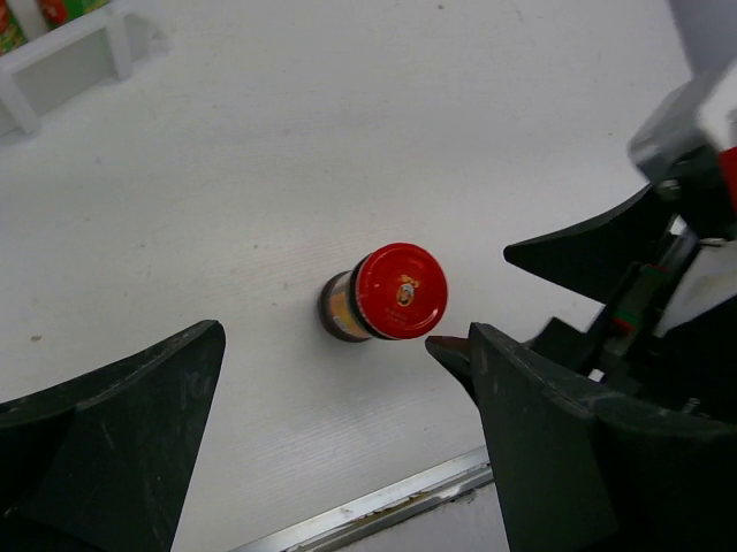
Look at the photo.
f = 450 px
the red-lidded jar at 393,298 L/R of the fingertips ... right
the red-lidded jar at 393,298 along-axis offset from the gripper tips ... 0.100 m
